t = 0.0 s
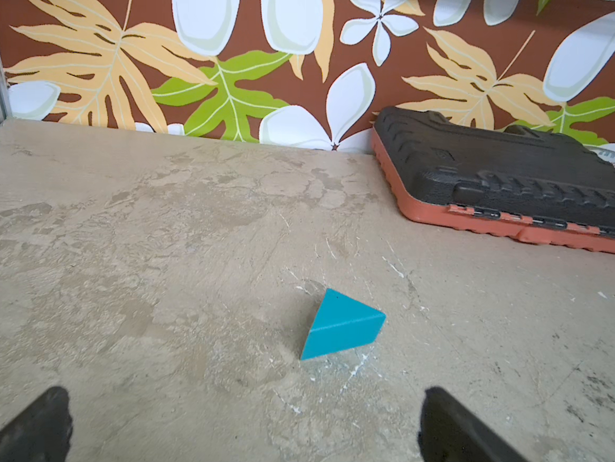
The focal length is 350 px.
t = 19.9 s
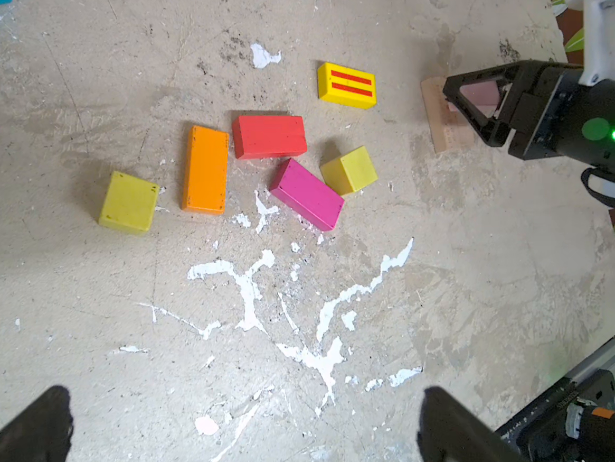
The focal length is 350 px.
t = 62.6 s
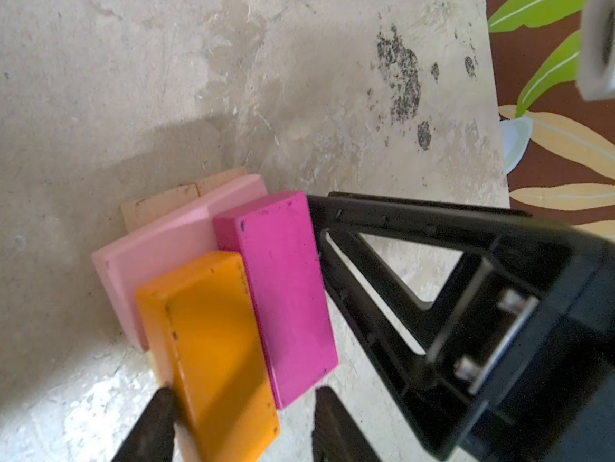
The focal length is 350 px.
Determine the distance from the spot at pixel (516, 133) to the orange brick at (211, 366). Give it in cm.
44.1 cm
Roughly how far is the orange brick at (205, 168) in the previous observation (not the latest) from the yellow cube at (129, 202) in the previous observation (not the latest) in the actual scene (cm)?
6.3 cm
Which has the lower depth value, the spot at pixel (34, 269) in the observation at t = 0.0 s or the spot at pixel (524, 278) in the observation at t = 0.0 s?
the spot at pixel (34, 269) in the observation at t = 0.0 s
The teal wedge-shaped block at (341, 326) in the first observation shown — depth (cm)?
23.8 cm
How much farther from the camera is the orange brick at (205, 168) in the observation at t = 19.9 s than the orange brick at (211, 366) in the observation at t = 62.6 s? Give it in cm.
15.1 cm
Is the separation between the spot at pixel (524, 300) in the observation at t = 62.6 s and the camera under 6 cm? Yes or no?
no
